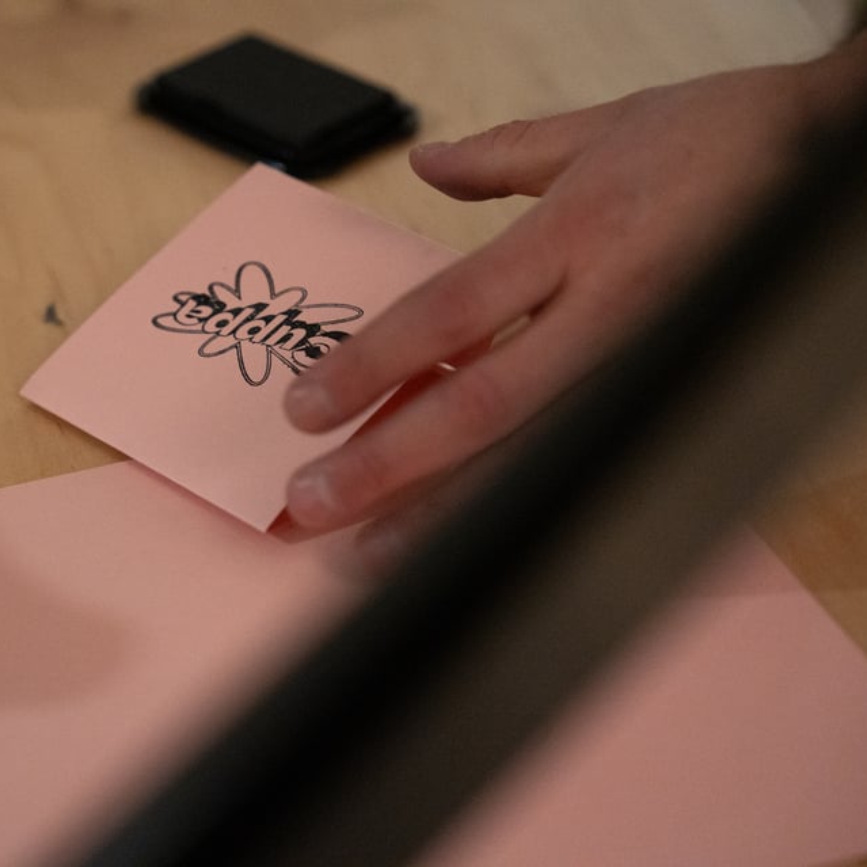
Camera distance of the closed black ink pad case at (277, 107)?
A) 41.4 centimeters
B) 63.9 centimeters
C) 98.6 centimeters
B
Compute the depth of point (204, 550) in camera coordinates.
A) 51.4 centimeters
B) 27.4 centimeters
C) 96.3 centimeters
A
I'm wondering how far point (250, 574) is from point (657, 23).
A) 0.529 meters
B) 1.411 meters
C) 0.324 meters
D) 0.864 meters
C
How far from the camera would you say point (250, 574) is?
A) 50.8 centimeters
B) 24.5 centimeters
A
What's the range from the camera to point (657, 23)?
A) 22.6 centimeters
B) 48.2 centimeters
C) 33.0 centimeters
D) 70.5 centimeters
D
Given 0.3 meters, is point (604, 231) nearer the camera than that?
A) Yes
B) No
B
